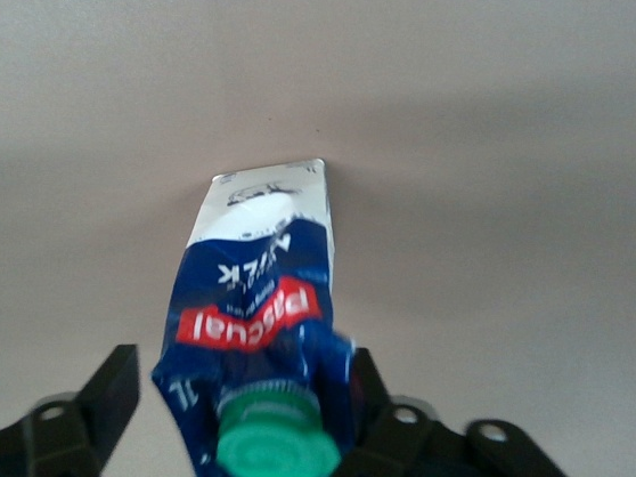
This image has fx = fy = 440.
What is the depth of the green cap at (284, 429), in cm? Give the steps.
Actual size ≈ 2.9 cm
Endpoints: (219, 429), (323, 429)
Apparent size = 323 - 219 = 104 px
Depth = focal length · actual size / apparent size = 440 · 2.9 / 104 = 12.3 cm
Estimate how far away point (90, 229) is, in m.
0.31
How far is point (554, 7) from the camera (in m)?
0.26
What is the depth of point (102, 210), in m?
0.31
